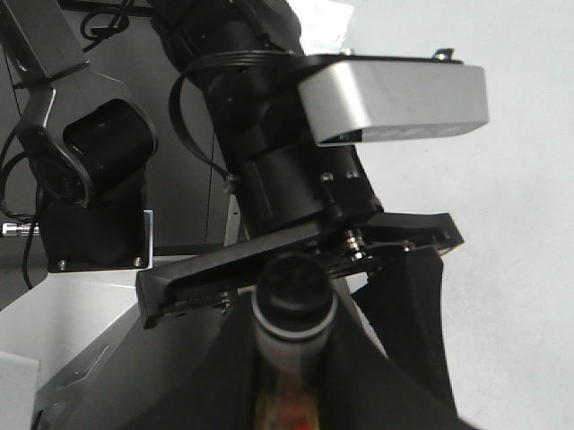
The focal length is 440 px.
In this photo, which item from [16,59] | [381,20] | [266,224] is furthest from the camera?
[381,20]

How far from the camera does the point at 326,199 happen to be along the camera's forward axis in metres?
0.17

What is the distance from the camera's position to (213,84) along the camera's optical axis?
204mm

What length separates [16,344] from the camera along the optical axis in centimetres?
40.1

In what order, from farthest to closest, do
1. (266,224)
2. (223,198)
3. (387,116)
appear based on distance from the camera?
(223,198) > (266,224) > (387,116)

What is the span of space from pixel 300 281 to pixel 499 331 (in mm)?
239

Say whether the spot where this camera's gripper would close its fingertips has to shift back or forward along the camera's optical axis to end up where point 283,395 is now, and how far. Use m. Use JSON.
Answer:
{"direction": "back", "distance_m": 0.028}

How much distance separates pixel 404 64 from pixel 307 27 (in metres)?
0.52

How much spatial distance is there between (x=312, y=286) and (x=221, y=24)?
17.4cm

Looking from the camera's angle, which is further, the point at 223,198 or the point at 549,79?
the point at 223,198

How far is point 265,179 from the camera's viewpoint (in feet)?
0.59

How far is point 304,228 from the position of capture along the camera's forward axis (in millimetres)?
174

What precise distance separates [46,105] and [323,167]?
27.0cm

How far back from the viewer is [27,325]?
1.340 ft

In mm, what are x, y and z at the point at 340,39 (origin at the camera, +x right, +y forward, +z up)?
(62, 553, 208)

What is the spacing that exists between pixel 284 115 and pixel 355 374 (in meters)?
0.12

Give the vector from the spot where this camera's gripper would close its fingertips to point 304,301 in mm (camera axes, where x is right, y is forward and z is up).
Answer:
(2, -40, 15)

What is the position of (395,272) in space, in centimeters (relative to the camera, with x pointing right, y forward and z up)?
(4.5, 18.9, -2.9)

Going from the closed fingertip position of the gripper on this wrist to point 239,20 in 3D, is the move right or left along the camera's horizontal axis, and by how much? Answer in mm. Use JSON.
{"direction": "left", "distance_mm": 25}

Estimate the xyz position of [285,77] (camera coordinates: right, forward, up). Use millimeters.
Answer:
(-2, 160, 47)

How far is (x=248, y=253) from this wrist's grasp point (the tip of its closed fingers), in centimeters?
5.4

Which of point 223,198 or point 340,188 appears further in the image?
point 223,198

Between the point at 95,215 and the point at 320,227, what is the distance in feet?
0.99

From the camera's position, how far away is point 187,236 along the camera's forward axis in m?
1.19

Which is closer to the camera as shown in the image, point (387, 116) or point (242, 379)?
point (242, 379)

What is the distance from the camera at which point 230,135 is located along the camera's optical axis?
0.643 ft

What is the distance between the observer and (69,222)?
1.319 ft
